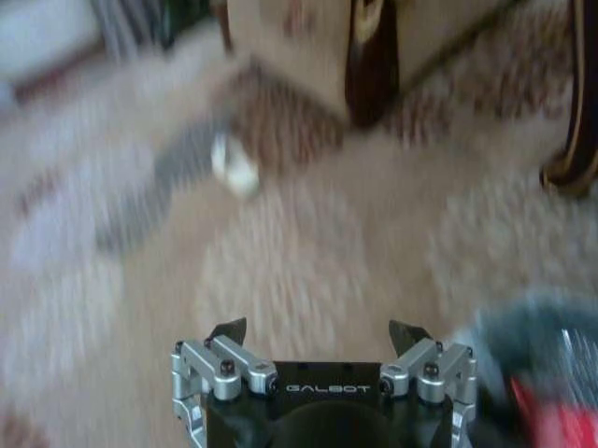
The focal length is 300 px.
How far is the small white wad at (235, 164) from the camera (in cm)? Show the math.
Real span ~ 12.9 cm
Edge pixels: (217, 177), (247, 156)
Apparent span = sqrt((247 - 217)**2 + (177 - 156)**2) = 37 px
Distance from the camera = focal length * real span / apparent span = 300 * 12.9 / 37 = 104.6 cm
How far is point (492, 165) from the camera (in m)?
0.81
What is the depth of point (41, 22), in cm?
210.7
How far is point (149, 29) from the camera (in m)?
2.25
